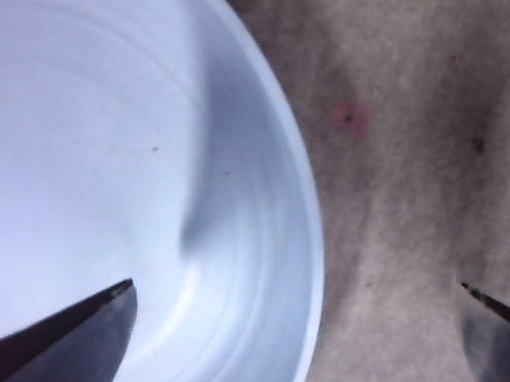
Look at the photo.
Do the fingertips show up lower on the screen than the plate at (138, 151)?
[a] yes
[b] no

a

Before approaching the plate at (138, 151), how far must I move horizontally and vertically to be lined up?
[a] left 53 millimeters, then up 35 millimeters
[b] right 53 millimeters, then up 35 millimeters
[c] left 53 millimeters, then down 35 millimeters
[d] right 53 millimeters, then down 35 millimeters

a

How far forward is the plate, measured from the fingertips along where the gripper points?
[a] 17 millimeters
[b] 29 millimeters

b

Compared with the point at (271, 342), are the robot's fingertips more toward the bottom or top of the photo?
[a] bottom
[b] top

b

